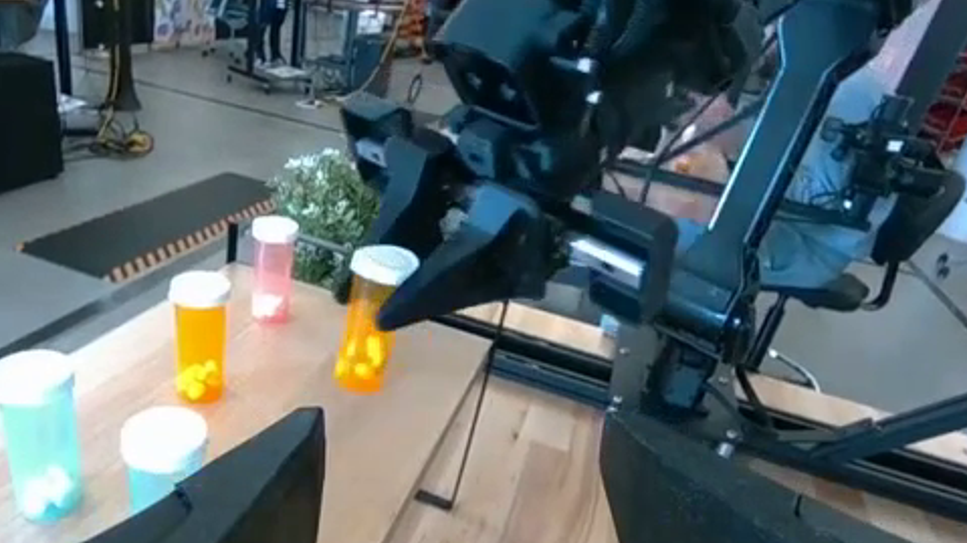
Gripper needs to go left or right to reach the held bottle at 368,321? To center on the held bottle at 368,321, the arm must translate left.
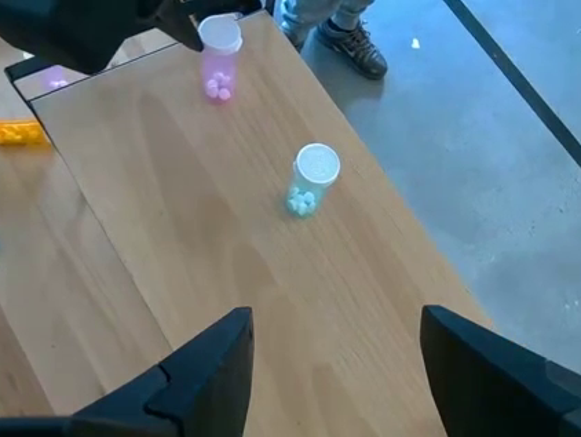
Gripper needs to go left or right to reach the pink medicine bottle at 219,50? To center on the pink medicine bottle at 219,50, the arm must translate left.
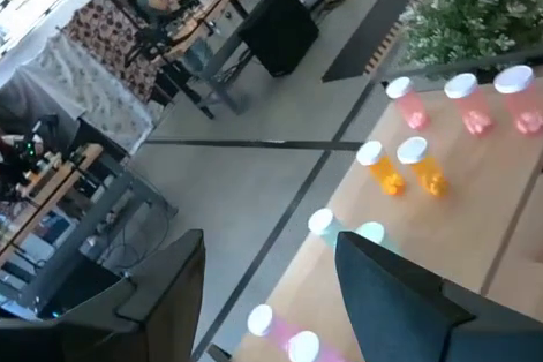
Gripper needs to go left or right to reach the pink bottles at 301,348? To center on the pink bottles at 301,348, the arm must translate right.
